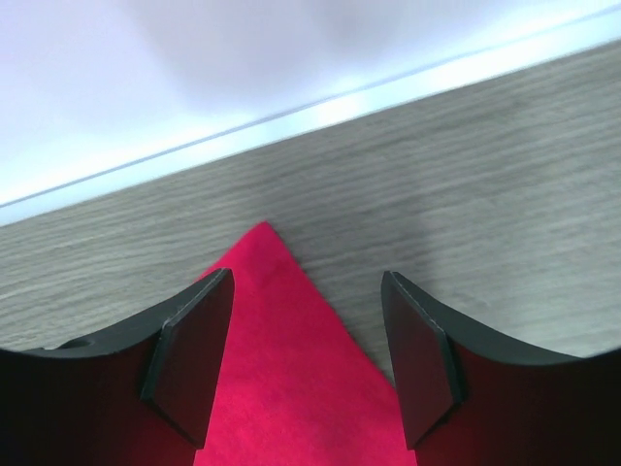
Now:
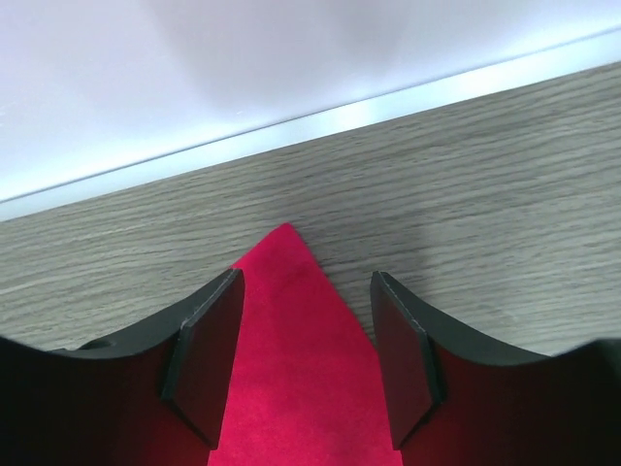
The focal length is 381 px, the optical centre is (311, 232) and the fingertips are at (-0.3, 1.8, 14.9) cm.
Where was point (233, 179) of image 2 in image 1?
[210, 180]
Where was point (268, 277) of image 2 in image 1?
[247, 275]
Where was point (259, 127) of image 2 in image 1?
[236, 129]
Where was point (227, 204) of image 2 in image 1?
[205, 205]
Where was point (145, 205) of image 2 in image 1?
[124, 210]
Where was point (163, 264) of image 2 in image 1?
[145, 267]
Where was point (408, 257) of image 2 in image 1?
[384, 250]
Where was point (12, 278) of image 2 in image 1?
out of view
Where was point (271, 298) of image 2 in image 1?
[250, 296]
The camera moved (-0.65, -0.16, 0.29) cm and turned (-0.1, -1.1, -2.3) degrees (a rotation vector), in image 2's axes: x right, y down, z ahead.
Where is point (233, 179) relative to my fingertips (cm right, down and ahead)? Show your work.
In image 1: (210, 180)
Lens distortion: small
Without the rotation = (210, 180) rotated by (0.1, 1.1, 2.3) degrees = (220, 176)
Parallax in x = 220 − 233 = -13 px
Pixels from centre = 220 − 311 = -91 px
Depth = (focal length × move right − pixels from centre × move ahead) / parallax = (381 × (-0.65) − (-91) × 0.29) / (-13) = (-247.65 − (-26.39)) / (-13) = -221.26 / (-13) = 17.0 cm
Right of the camera = (x − centre x) × depth / focal length = (233 − 311) × 17.0 / 381 = -3.5 cm
Down from the camera = (y − centre y) × depth / focal length = (179 − 232) × 17.0 / 381 = -2.4 cm
Offset = (right, down, depth) − fingertips = (-3.5, -2.4, 17.0) − (-0.3, 1.8, 14.9) = (-3.2, -4.2, 2.1) cm
Between the fingers? no
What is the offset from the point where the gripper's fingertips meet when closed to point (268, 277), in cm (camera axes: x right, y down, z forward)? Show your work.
In image 1: (247, 275)
Lens distortion: small
Without the rotation = (247, 275) rotated by (0.1, 1.1, 2.3) degrees = (253, 272)
Parallax in x = 253 − 268 = -15 px
Pixels from centre = 253 − 311 = -58 px
Depth = (focal length × move right − pixels from centre × move ahead) / parallax = (381 × (-0.65) − (-58) × 0.29) / (-15) = (-247.65 − (-16.82)) / (-15) = -230.83 / (-15) = 15.4 cm
Right of the camera = (x − centre x) × depth / focal length = (268 − 311) × 15.4 / 381 = -1.7 cm
Down from the camera = (y − centre y) × depth / focal length = (277 − 232) × 15.4 / 381 = 1.8 cm
Offset = (right, down, depth) − fingertips = (-1.7, 1.8, 15.4) − (-0.3, 1.8, 14.9) = (-1.4, 0.0, 0.5) cm
Between the fingers? yes
